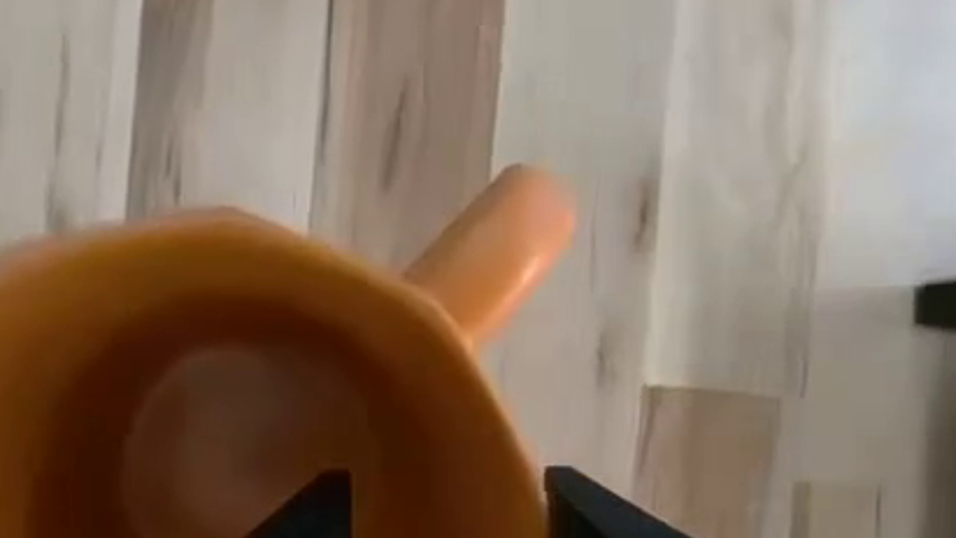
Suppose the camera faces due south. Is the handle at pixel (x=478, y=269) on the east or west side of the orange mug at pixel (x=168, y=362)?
West
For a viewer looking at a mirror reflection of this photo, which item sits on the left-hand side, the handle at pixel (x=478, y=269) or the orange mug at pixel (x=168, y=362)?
The handle
